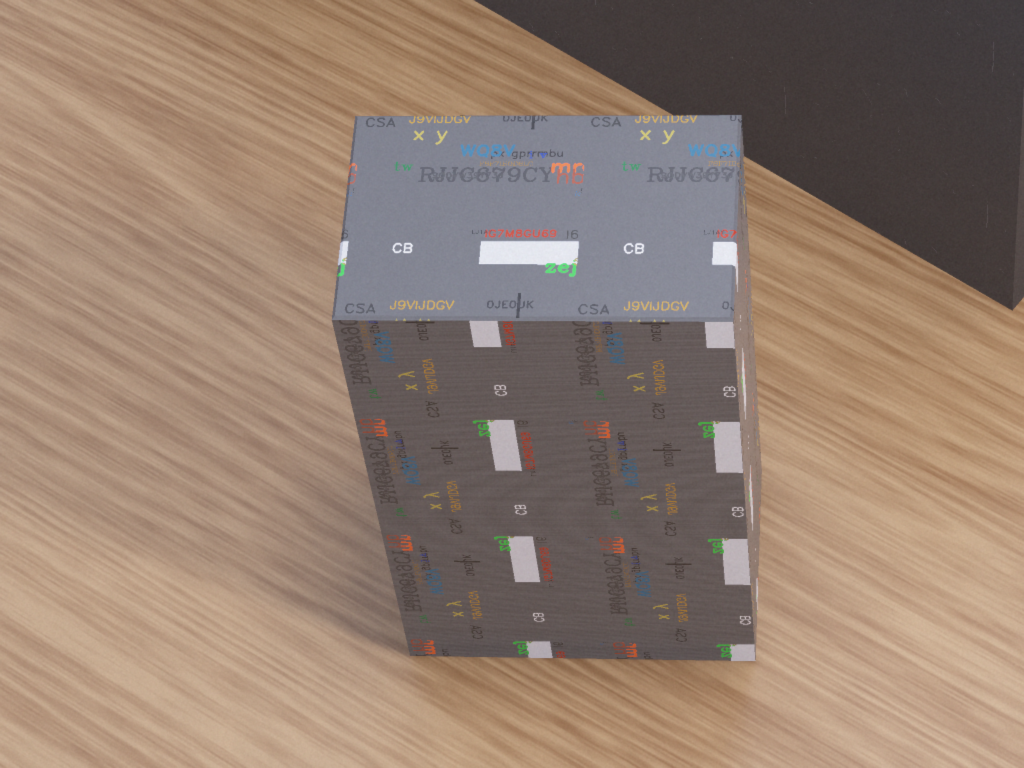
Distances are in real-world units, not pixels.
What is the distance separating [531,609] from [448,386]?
110 millimetres

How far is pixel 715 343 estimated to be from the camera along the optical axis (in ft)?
2.732

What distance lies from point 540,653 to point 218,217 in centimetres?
18.6

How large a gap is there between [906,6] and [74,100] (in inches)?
11.31

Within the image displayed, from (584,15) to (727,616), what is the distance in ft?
0.705

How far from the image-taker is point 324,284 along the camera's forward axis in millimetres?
1046

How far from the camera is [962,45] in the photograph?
93.7cm

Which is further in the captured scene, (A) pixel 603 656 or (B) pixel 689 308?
(A) pixel 603 656

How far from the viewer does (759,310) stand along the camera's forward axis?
1.027 m

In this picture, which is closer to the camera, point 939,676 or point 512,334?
point 512,334

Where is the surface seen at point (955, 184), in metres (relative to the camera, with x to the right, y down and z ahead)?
(0.126, -0.056, 0.990)

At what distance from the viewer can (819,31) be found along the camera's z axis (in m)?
0.980

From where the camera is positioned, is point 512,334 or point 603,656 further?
point 603,656

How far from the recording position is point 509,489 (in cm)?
89.5

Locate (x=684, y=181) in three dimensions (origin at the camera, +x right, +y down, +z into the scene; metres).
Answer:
(0.042, -0.049, 0.848)

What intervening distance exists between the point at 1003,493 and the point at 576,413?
0.175 meters

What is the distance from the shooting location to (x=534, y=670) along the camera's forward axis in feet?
3.173

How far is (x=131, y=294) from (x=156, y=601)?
0.354 feet

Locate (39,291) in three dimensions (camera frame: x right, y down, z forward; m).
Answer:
(-0.142, -0.028, 1.054)

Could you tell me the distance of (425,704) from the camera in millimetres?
964

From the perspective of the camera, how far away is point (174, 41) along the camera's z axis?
1.104 meters
